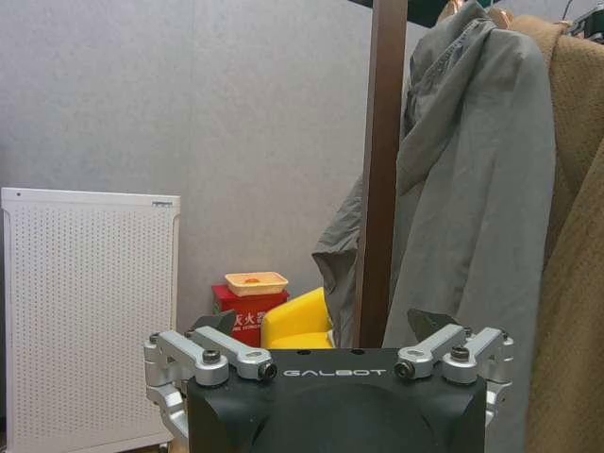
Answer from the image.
Any idea how far point column 220, row 59 is from the small red box at column 246, row 310? Tell me briefly.
Best guess: 3.7 ft.
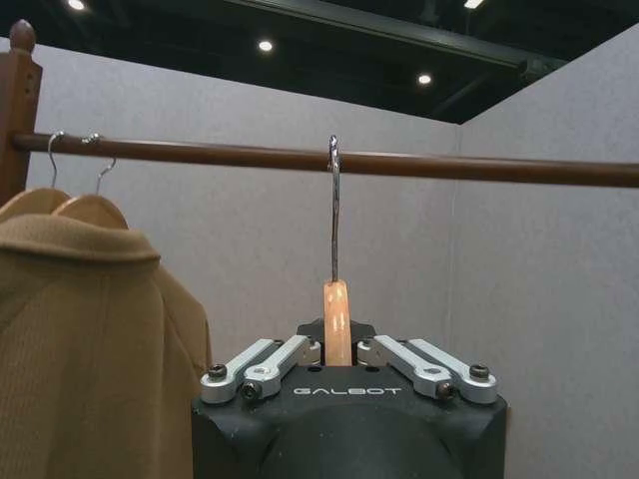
Any idea how far point column 368, row 242 is from point column 148, row 200? Tell me briefly.
Best guess: 1.9 ft.
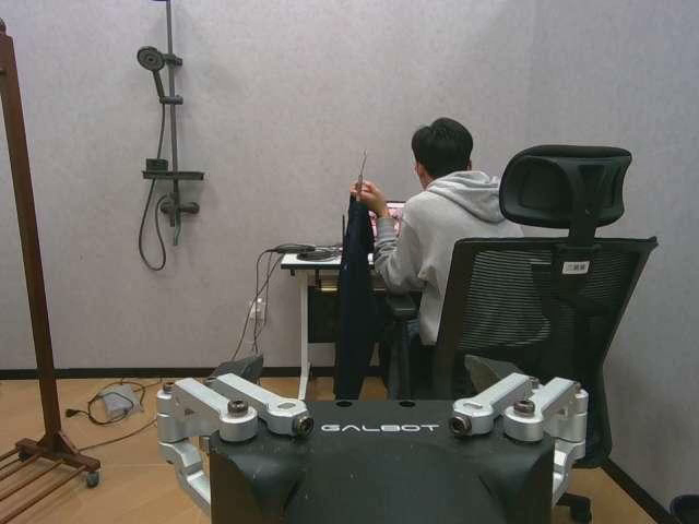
Any idea how far the shower stand at column 175, row 140 is from the dark garment at column 357, row 301? Tell me briefly.
Best guess: 4.6 ft.
